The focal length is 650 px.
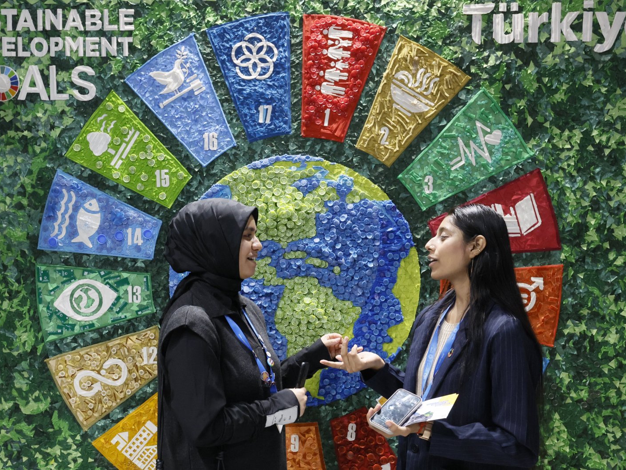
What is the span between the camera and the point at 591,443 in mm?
2130

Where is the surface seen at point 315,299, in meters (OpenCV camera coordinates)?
(0.01, 0.21, 2.14)

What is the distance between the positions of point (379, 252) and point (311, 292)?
261 millimetres

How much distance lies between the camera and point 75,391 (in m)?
2.14

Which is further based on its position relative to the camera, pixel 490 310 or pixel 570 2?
pixel 570 2

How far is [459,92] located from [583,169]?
18.9 inches

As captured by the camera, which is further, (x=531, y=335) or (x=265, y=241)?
(x=265, y=241)

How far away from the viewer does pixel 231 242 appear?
5.16 feet

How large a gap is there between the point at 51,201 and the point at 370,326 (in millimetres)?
1146

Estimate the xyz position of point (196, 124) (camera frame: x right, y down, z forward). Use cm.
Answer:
(-39, -37, 216)

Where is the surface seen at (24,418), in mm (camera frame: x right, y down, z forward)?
(-967, 616, 2157)

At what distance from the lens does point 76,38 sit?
2.15 meters

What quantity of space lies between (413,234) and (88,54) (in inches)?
48.9

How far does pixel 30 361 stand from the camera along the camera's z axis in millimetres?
2159

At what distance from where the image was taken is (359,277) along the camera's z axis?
215cm

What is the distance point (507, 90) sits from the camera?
83.8 inches

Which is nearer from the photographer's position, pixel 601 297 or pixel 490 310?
pixel 490 310

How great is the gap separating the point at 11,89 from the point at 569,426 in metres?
2.16

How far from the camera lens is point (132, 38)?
215 cm

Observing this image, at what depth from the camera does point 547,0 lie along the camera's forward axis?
2.11 meters

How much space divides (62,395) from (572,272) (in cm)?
173
